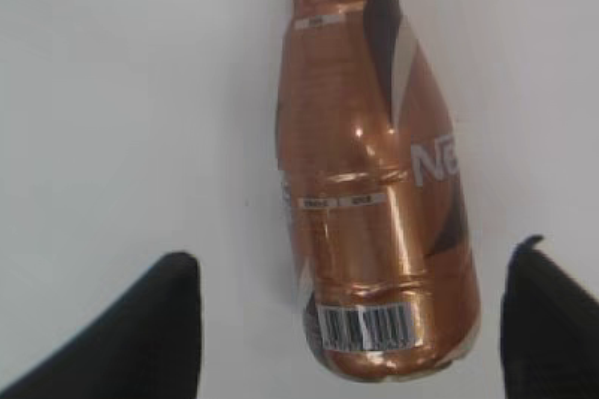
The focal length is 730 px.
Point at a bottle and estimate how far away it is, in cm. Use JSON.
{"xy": [363, 126], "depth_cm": 20.8}
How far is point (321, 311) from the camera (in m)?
0.219
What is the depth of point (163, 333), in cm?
9.6
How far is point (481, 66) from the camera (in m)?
0.265
